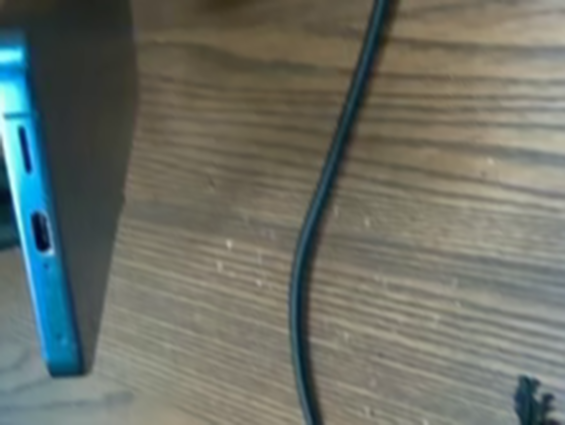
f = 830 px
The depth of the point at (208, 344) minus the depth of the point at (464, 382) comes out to 67 millimeters.
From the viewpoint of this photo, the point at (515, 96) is 257 millimeters away.
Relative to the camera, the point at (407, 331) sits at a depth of 292 millimeters.
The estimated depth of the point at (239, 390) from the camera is 343 millimeters.
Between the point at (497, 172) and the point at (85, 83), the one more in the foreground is the point at (85, 83).
